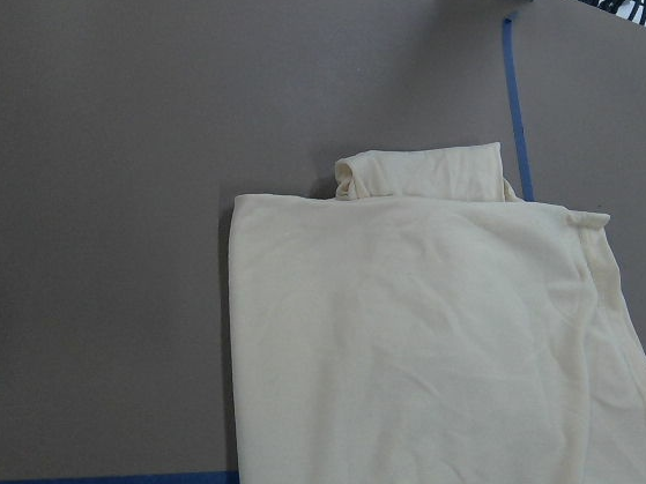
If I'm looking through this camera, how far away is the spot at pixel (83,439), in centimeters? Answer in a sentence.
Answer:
I'd estimate 24.3 cm.
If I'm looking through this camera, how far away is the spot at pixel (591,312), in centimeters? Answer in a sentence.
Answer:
I'd estimate 37.4 cm.
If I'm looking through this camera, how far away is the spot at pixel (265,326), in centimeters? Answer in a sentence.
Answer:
I'd estimate 28.9 cm.
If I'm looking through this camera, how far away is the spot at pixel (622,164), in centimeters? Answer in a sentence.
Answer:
I'd estimate 44.9 cm.
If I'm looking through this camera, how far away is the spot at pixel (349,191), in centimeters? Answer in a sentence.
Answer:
I'd estimate 32.7 cm.
